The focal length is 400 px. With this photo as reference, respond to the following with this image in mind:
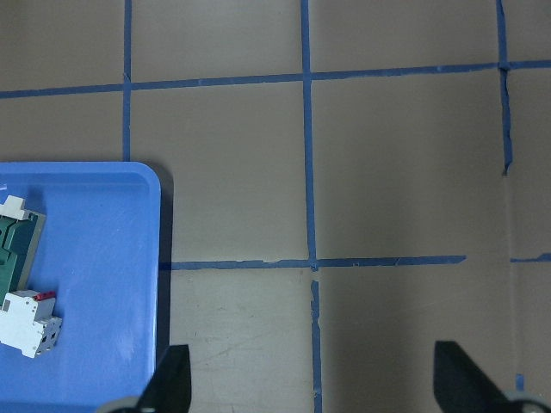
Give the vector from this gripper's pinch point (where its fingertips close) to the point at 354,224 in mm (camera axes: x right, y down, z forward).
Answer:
(82, -34, 336)

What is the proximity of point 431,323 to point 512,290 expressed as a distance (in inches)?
4.13

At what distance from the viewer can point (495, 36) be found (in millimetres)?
497

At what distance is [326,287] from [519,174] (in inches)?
10.78

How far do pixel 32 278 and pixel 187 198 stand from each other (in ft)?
0.76

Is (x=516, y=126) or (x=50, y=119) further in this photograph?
(x=50, y=119)

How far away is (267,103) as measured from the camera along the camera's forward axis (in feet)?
1.69

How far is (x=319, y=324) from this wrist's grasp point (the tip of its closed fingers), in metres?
0.35

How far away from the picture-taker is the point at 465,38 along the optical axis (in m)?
0.50

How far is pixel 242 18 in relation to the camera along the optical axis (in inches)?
20.58

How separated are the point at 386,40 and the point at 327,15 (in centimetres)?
8.3

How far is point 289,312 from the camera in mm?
496

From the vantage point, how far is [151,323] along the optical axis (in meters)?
0.49

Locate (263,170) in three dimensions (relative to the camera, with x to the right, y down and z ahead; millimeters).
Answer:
(-20, -45, 509)

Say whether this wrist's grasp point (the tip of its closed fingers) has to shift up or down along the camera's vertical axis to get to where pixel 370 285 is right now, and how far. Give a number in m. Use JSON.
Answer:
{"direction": "down", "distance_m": 0.040}

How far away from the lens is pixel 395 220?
0.49 m

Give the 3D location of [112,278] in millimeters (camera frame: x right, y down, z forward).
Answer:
(-215, 94, 512)

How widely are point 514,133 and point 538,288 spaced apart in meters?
0.19

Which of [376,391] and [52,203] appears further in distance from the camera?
[52,203]

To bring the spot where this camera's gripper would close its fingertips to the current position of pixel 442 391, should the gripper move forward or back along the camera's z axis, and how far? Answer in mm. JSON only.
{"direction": "back", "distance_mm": 22}

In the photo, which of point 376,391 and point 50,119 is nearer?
point 376,391

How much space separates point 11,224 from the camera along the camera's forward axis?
0.49 meters

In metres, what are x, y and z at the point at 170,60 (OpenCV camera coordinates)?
(-0.144, -0.192, 0.527)

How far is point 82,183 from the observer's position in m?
0.52

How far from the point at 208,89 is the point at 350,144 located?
0.20 meters
